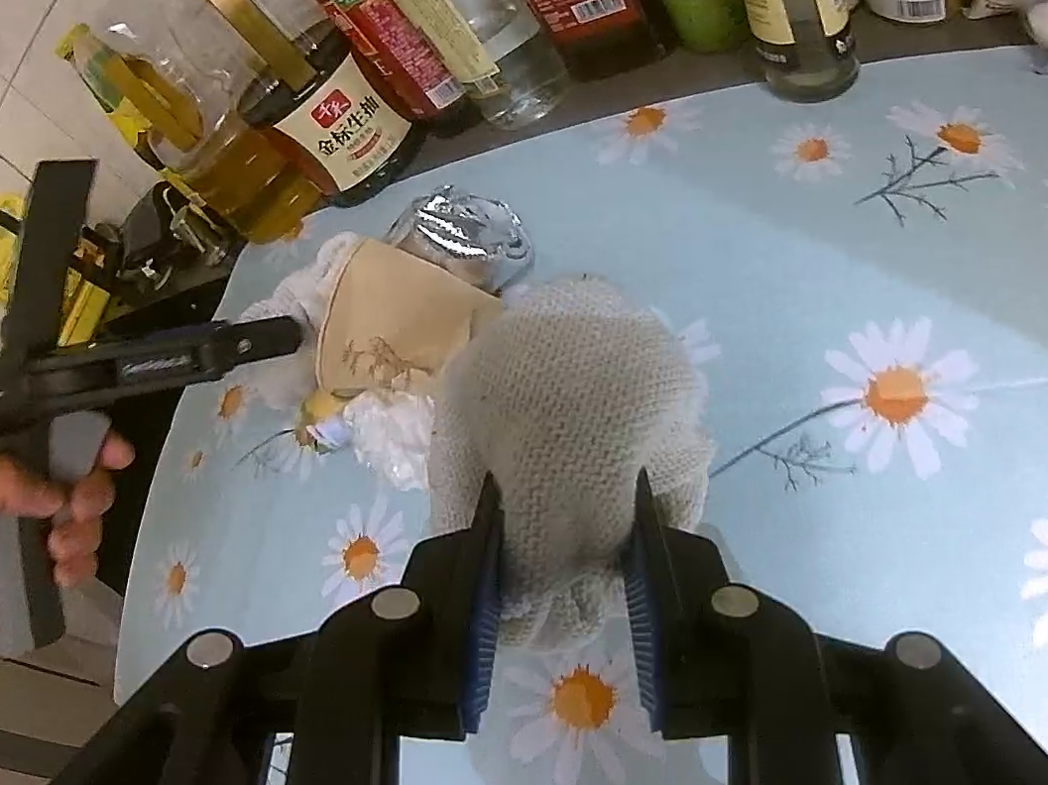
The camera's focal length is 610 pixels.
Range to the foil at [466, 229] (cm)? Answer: 27.9 cm
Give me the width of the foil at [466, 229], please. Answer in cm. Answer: 6.7 cm
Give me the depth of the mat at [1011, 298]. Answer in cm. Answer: 18.8 cm
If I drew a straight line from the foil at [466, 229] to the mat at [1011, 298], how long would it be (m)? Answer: 0.239 m
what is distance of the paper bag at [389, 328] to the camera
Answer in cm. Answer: 24.4 cm
